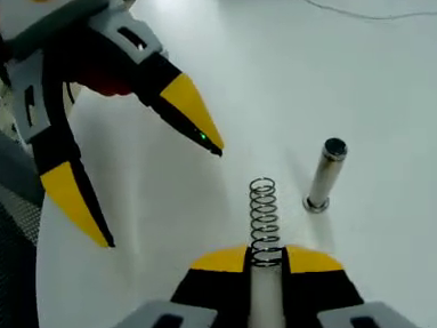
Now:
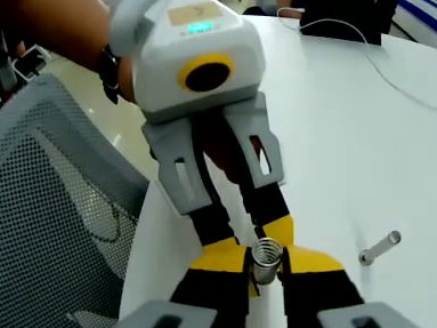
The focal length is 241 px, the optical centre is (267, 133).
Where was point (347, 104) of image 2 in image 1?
[267, 32]
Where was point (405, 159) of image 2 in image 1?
[351, 70]
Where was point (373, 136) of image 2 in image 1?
[303, 54]
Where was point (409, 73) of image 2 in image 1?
out of view
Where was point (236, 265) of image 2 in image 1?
on the gripper
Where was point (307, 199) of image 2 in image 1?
hidden
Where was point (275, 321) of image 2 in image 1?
hidden
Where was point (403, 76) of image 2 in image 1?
out of view
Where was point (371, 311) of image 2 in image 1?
on the gripper
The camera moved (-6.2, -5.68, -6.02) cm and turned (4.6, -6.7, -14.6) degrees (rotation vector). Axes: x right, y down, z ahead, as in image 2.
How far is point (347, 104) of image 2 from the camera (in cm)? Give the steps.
In image 1: (267, 32)
Lens distortion: too large to triangulate
Depth by eye ≈ 37.3 cm
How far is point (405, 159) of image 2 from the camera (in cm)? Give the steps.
In image 1: (351, 70)
Lens distortion: too large to triangulate
Depth by eye ≈ 29.7 cm
